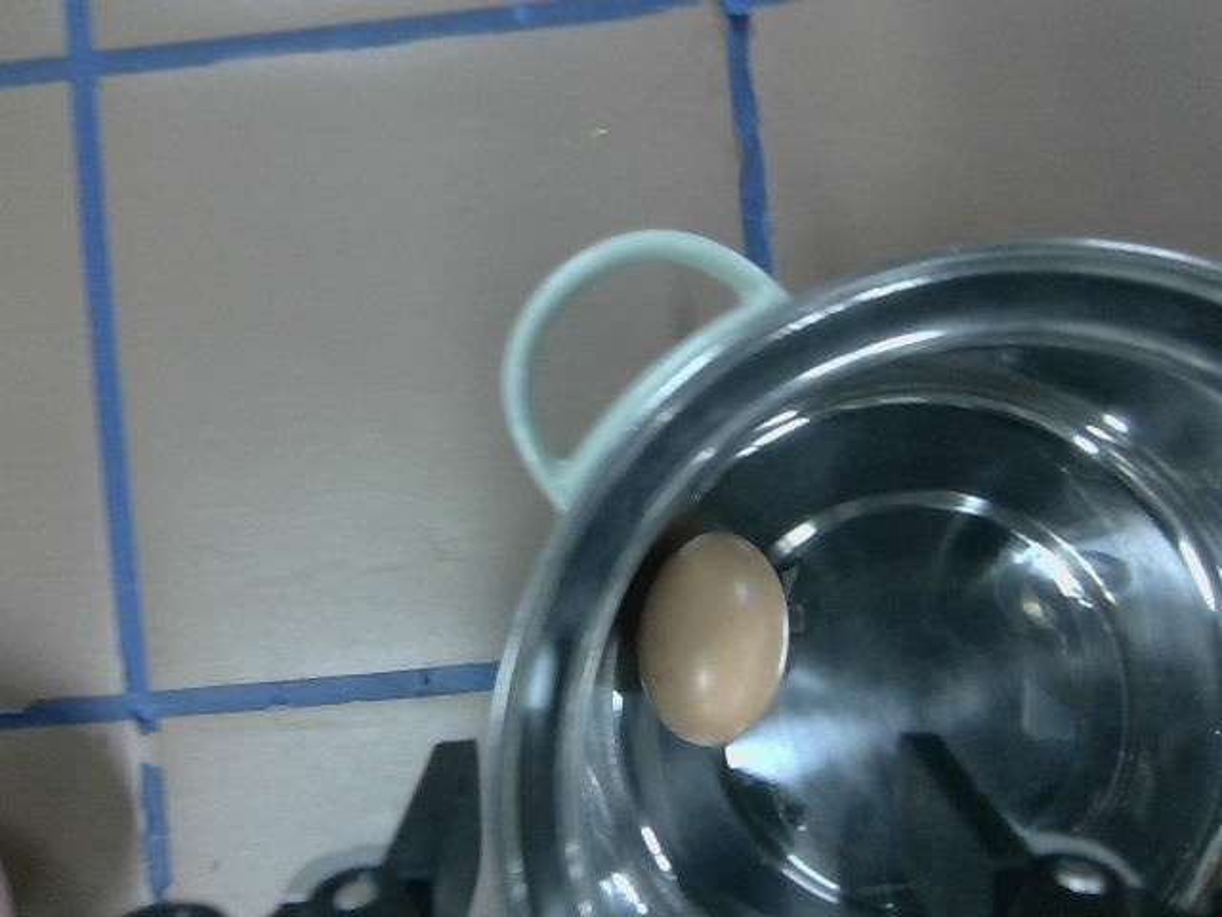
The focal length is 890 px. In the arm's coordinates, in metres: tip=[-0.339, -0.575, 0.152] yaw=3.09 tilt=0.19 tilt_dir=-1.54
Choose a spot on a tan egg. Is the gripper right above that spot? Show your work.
Tan egg: at (715, 619)
Going straight down, the gripper lands at: (670, 694)
Gap right in the picture ≈ 0.013 m
Gap up in the picture ≈ 0.019 m
Picture right, in the arm's axes = (cos(yaw), sin(yaw)) = (cos(3.09), sin(3.09)) = (-0.999, 0.052)
Picture up, in the arm's axes = (-sin(yaw), cos(yaw)) = (-0.052, -0.999)
Move = gap right × picture right + gap up × picture up = 0.013 × (-0.999, 0.052) + 0.019 × (-0.052, -0.999) = (-0.014, -0.018) m
New position = tip + move = (-0.339, -0.575) + (-0.014, -0.018) = (-0.353, -0.593) m
Length of the move = √((-0.014)² + (-0.018)²) = 0.023 m
Lined up (within 0.02 m)? 0.023 ≥ 0.02, so no
